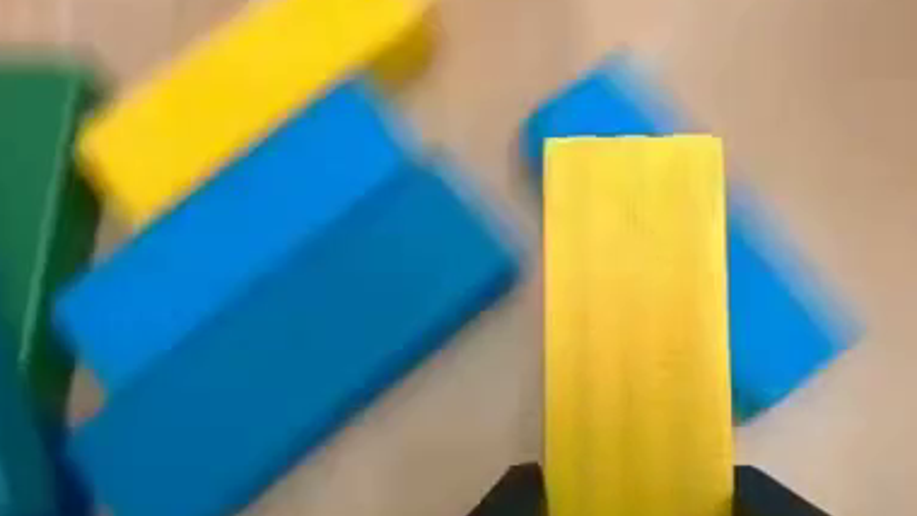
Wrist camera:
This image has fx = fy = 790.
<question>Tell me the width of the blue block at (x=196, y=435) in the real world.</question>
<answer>It's about 3.1 centimetres across.</answer>
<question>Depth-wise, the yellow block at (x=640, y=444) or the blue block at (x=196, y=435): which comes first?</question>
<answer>The yellow block, it seems.</answer>
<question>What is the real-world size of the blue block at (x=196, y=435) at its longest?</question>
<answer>Approximately 8.8 centimetres.</answer>
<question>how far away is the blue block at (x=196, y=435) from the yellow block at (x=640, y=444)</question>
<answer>That's roughly 9.3 centimetres.</answer>
